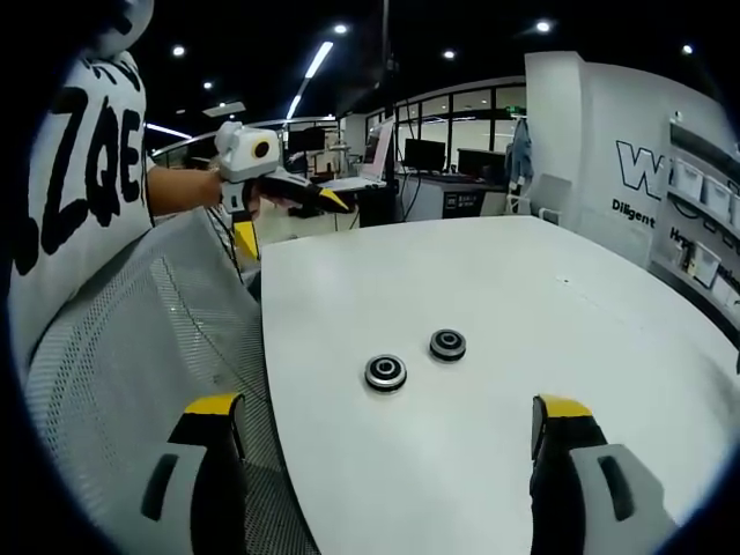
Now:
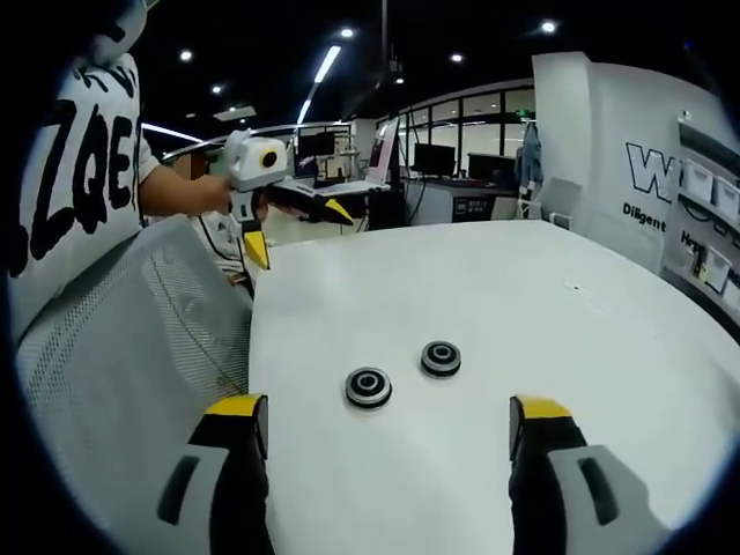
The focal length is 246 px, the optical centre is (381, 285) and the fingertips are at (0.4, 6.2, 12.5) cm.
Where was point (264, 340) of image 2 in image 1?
[273, 334]
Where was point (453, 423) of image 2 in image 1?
[463, 403]
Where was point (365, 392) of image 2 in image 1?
[384, 376]
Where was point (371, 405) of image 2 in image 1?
[389, 388]
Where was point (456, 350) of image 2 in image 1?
[461, 338]
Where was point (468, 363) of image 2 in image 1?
[472, 350]
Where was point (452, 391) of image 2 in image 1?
[460, 375]
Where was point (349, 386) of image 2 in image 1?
[369, 371]
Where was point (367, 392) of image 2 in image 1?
[385, 376]
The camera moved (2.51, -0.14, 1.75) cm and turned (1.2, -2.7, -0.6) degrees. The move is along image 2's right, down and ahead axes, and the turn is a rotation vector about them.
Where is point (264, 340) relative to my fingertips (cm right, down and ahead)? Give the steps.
Match in image 1: (273, 334)
Lens distortion: too large to triangulate
Estimated depth ≈ 28.8 cm
Right of the camera ≈ -15.2 cm
Down from the camera ≈ 7.2 cm
From the fingertips = (right, down, depth) − fingertips = (-15.2, 7.2, 28.8) − (0.4, 6.2, 12.5) = (-15.6, 1.0, 16.3) cm
Between the fingers? no
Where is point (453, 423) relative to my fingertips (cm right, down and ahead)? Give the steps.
Match in image 1: (463, 403)
Lens distortion: significant, but it mostly cancels in the depth
Corrected for the turn = (463, 403) rotated by (-1.2, 2.7, 0.6) degrees = (476, 412)
Parallax in x = 476 − 453 = 23 px
Pixels from centre = 476 − 381 = 95 px
Depth = (focal length × move right − pixels from centre × move ahead) / parallax = (246 × 2.51 − 95 × 1.75) / 23 = (617.46 − 166.25) / 23 = 451.21 / 23 = 19.6 cm
Right of the camera ≈ 6.8 cm
Down from the camera ≈ 12.9 cm
From the fingertips = (right, down, depth) − fingertips = (6.8, 12.9, 19.6) − (0.4, 6.2, 12.5) = (6.4, 6.7, 7.1) cm
Between the fingers? no
